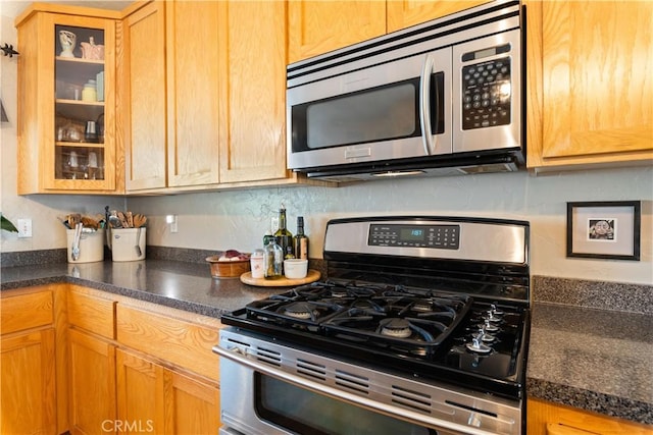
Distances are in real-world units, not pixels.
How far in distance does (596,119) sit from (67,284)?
225 centimetres

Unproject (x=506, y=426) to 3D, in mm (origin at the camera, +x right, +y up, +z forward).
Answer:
(326, -379, 654)

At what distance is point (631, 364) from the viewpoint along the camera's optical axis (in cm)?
73

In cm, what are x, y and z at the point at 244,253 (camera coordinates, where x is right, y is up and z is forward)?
(-45, -20, 200)

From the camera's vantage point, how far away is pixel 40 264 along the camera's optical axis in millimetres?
2203

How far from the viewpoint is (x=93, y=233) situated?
7.34 ft

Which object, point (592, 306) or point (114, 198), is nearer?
point (592, 306)

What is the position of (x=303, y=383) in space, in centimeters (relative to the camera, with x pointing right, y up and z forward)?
(-6, -41, 89)

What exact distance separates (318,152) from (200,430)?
1080mm

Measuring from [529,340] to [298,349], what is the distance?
1.86 feet

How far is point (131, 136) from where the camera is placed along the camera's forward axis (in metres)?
2.10

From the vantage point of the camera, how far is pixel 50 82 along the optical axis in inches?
80.5

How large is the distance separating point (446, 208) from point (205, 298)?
0.96m

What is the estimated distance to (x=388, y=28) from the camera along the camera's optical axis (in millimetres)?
1207

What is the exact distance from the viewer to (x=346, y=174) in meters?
1.37

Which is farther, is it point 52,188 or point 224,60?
point 52,188

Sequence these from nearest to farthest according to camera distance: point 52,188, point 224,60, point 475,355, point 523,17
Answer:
point 475,355, point 523,17, point 224,60, point 52,188

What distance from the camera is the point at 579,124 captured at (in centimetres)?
91

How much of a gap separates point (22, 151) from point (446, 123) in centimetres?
239

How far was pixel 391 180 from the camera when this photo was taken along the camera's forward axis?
1.52 metres

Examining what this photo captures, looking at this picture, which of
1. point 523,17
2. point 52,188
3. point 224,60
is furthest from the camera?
point 52,188

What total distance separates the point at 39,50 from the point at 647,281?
2957mm

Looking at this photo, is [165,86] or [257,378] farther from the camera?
[165,86]
